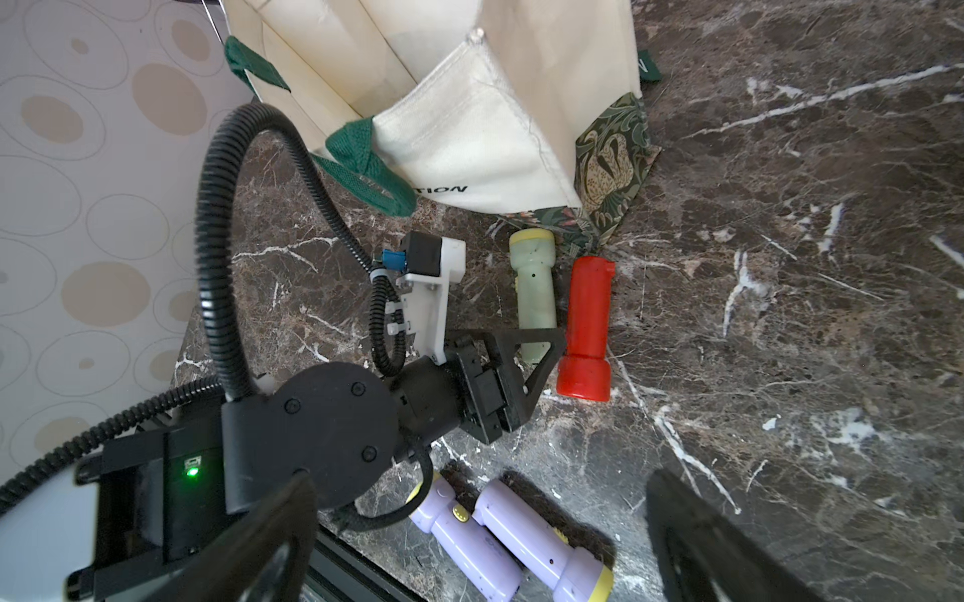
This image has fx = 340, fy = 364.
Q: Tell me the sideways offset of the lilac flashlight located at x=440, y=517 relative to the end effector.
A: Left 1.6 inches
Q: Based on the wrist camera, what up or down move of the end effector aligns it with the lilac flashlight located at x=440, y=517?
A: Down 8.9 inches
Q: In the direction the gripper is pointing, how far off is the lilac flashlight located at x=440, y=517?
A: 5.4 inches
